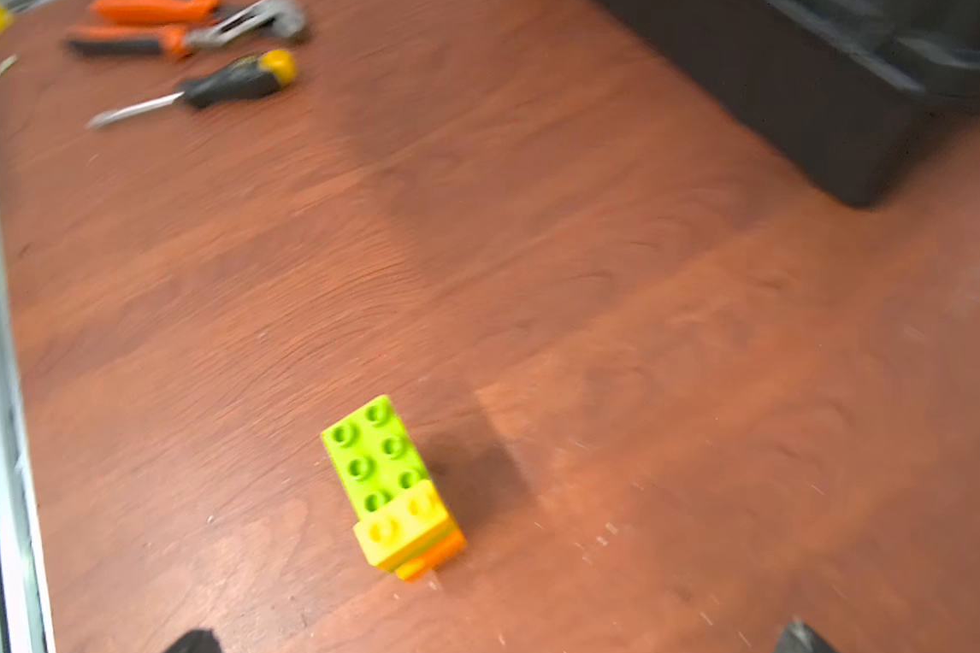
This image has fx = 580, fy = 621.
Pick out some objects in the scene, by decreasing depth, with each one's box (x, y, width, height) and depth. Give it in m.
- yellow and black screwdriver: [88, 49, 209, 79]; 0.430 m
- green and yellow toy brick: [322, 396, 143, 184]; 0.218 m

